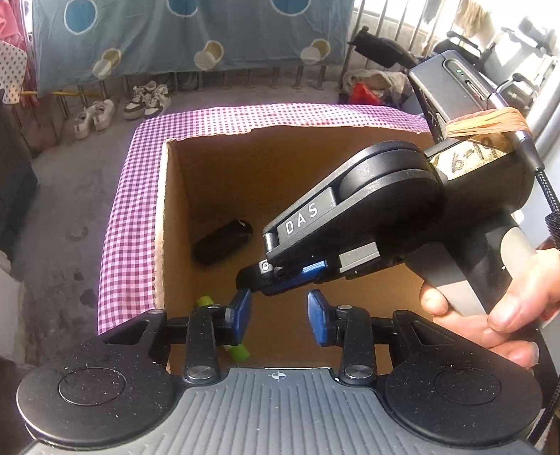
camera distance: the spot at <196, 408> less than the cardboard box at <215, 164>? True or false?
true
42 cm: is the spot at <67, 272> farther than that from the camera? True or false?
true
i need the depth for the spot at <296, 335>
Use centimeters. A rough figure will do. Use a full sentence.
The spot at <296, 335> is at a depth of 21 cm.
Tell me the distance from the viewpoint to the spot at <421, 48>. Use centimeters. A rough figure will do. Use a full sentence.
The spot at <421, 48> sits 127 cm from the camera.
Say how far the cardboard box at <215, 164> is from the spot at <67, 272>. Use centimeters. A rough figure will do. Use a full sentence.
The distance from the cardboard box at <215, 164> to the spot at <67, 272> is 76 cm.
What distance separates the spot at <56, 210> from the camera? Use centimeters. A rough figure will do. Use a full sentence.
The range from the camera to the spot at <56, 210> is 75 cm.
